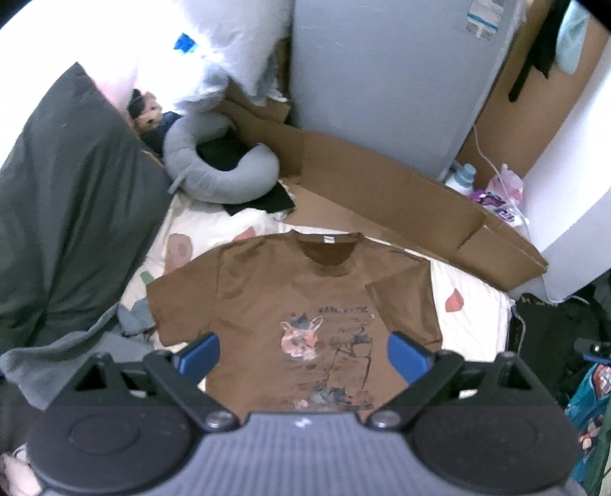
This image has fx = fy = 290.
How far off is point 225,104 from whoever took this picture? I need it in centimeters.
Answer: 61.4 cm
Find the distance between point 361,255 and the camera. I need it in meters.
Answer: 0.693 m
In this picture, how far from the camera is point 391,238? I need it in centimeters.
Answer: 76.3 cm
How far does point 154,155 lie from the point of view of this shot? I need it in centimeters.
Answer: 56.1 cm
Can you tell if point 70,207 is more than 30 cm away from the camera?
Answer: yes
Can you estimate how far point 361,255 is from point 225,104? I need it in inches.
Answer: 20.6 in
